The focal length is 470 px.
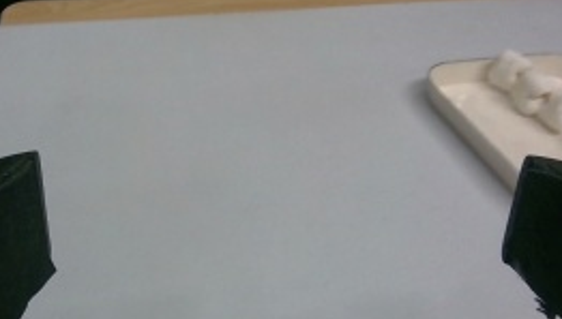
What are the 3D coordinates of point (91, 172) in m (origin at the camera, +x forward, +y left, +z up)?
(0.267, 0.113, -0.008)

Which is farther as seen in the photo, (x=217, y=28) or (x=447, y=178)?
(x=217, y=28)

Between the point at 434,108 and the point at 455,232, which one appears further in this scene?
the point at 434,108

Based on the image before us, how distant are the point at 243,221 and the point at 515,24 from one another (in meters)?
0.378

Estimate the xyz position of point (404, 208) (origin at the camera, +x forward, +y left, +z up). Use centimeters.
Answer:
(27.6, -7.0, -2.8)

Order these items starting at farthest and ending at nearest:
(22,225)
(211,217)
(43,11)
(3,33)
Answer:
(43,11) → (3,33) → (211,217) → (22,225)

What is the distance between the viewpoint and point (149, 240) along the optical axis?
237mm

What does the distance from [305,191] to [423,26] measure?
26.1cm

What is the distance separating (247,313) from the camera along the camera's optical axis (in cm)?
21.5

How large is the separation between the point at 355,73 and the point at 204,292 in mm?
229

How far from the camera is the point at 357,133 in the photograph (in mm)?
323

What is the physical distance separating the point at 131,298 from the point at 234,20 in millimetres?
295

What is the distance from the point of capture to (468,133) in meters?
0.316

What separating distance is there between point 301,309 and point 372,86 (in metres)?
0.204

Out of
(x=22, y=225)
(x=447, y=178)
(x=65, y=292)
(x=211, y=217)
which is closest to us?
(x=22, y=225)

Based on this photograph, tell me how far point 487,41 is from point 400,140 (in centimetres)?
19.1

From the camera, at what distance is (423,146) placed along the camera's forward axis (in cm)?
32.0

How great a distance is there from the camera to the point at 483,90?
378 millimetres

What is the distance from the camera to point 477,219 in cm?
27.6

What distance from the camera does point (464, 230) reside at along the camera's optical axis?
26.9 centimetres

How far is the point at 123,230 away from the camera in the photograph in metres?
0.240

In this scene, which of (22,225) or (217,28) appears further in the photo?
(217,28)

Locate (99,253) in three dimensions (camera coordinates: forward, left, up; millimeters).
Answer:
(227, 91, -48)
